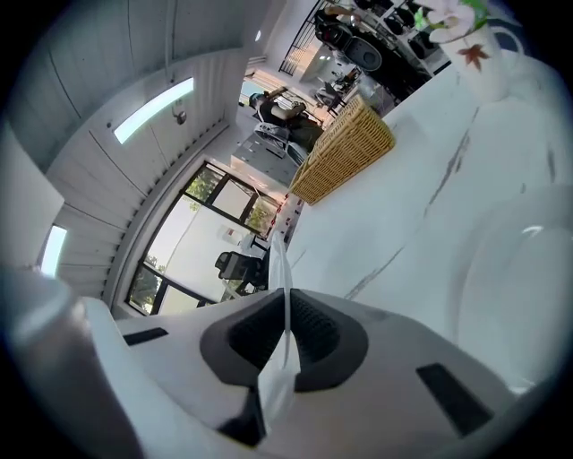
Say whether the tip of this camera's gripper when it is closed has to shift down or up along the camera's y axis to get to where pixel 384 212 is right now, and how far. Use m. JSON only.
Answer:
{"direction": "up", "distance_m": 0.071}

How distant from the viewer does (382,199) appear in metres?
0.189

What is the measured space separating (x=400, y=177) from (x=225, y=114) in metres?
4.324

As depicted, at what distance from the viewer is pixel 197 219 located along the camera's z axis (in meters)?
2.563

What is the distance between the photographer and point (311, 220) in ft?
1.312

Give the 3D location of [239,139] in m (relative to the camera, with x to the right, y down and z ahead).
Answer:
(-1.269, -2.169, 3.011)

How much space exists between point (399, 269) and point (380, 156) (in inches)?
9.00

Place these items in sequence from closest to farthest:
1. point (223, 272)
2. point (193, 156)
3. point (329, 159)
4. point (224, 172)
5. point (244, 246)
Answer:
1. point (329, 159)
2. point (223, 272)
3. point (244, 246)
4. point (193, 156)
5. point (224, 172)

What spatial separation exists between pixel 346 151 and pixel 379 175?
0.087m

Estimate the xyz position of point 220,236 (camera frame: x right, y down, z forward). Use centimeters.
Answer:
(-123.3, 21.6, 227.3)

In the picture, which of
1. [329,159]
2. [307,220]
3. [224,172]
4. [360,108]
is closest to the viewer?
[360,108]

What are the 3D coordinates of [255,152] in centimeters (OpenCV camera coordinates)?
(-72.4, -154.2, 267.6)

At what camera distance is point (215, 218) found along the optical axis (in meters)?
2.704

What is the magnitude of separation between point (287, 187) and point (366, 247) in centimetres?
271.8

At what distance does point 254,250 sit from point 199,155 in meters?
2.552

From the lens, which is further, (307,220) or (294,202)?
(294,202)

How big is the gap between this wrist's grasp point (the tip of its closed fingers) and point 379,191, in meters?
0.216

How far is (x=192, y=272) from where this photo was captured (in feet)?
7.525

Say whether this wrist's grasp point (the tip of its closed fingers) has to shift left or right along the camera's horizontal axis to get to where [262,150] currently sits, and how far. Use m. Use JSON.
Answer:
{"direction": "left", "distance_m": 0.579}

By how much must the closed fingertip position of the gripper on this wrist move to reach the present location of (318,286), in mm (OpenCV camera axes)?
(59, 59, 121)

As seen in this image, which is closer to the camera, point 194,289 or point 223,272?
point 223,272

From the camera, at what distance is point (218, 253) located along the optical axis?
2561 mm

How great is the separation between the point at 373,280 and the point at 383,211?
4.03 inches

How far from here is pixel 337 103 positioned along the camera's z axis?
2.438 metres

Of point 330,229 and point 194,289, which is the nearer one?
point 330,229

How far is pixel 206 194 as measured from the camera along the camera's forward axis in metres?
2.750

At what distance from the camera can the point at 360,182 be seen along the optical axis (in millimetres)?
262
